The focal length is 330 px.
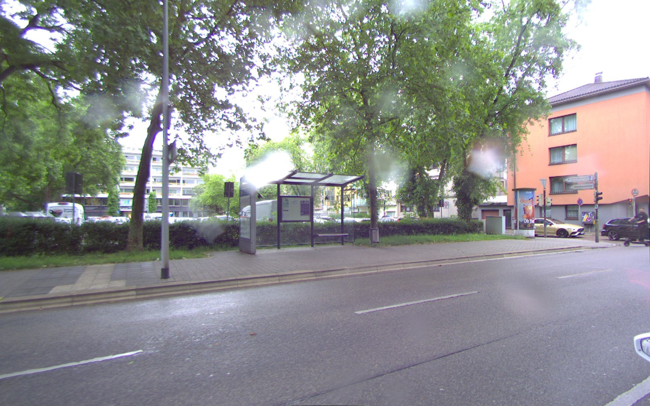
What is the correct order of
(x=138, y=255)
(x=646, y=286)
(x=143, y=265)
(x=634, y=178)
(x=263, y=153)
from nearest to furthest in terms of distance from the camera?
(x=646, y=286) < (x=143, y=265) < (x=138, y=255) < (x=634, y=178) < (x=263, y=153)

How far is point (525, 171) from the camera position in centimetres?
3454

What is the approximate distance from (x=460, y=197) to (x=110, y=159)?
49.1 m

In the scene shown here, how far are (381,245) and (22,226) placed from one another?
39.6 feet

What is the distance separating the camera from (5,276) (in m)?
7.16

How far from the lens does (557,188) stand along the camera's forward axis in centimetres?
3255

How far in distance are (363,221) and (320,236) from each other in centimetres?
274

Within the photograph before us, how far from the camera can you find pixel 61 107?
2033 cm

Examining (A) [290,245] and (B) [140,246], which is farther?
(A) [290,245]

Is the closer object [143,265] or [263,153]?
[143,265]

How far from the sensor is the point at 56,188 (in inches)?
2065

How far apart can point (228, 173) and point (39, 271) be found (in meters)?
68.8

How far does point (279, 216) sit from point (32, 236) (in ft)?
27.4

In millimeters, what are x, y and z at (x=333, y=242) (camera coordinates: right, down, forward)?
(251, 1531, 14452)

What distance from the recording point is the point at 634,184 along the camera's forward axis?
90.0 ft

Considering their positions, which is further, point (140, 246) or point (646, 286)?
point (140, 246)

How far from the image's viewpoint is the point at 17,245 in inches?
416

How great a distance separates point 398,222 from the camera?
18974 mm

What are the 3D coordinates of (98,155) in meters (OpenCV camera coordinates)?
(-32.09, -6.80, 46.73)

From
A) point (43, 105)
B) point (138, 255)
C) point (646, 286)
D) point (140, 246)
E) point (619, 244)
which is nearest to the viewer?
point (646, 286)

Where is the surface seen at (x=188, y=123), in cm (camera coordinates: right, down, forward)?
(-649, -366, 1554)

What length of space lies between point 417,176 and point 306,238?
44.3ft

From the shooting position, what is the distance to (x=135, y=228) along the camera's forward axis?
11170mm
